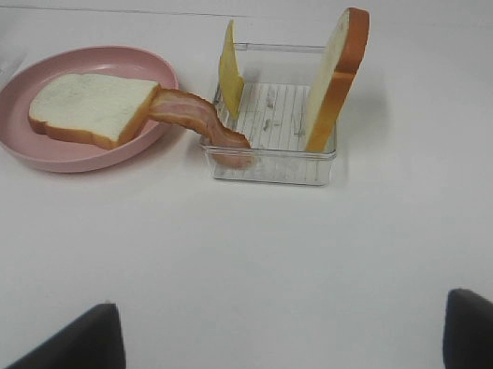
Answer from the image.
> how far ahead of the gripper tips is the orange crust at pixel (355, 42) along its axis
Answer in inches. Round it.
13 inches.
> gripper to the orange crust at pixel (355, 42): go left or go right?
Right.
